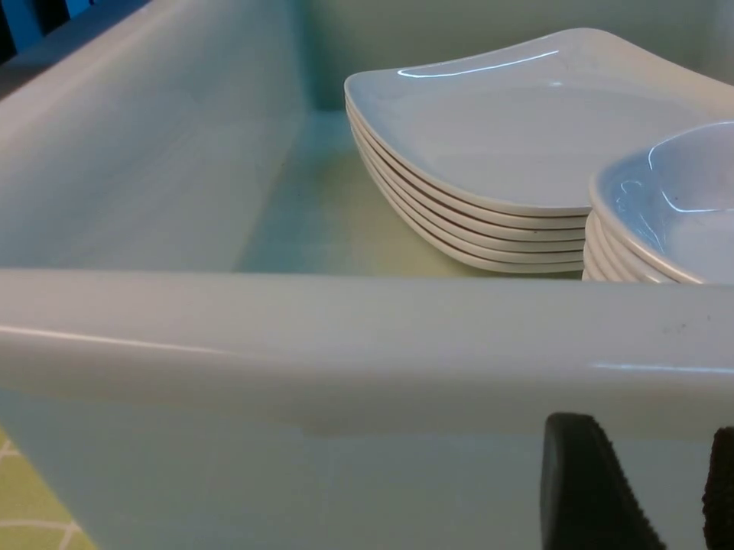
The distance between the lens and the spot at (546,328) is 12.9 cm.
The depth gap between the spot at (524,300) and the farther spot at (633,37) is 42.0 cm.
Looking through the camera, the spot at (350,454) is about 16.6 cm away.
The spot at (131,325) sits 13.1 cm from the camera.
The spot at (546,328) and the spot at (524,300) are 0.8 cm apart.
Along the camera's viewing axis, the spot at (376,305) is 13.3 cm out.
